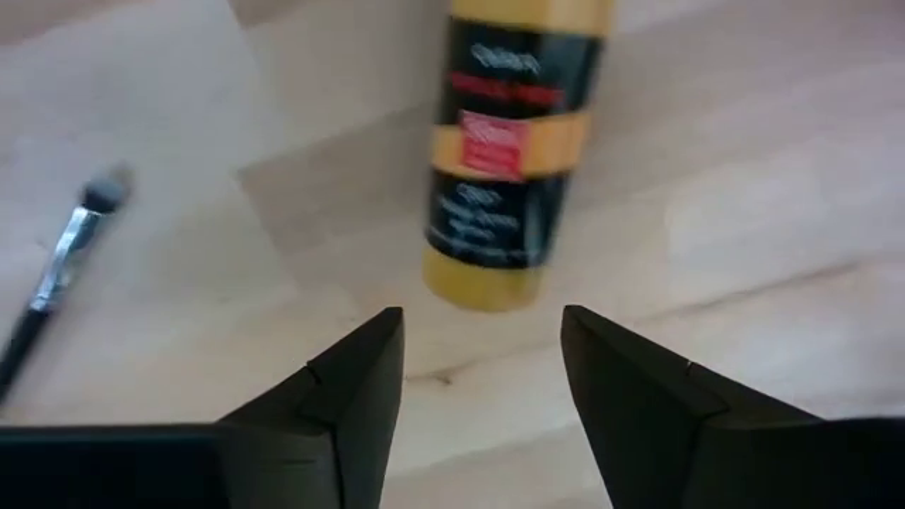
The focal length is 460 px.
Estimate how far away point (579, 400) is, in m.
0.098
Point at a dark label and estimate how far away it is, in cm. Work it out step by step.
Location: (491, 226)
Endpoints: (496, 268), (498, 181)
Apparent size = sqrt((498 - 496)^2 + (268 - 181)^2) = 87 px
Physical size: about 2.0 cm
Depth = focal length * physical size / apparent size = 460 * 2.0 / 87 = 10.6 cm
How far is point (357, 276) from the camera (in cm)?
14.2
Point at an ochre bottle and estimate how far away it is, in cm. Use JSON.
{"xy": [526, 43], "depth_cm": 8.5}
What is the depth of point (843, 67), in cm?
12.1
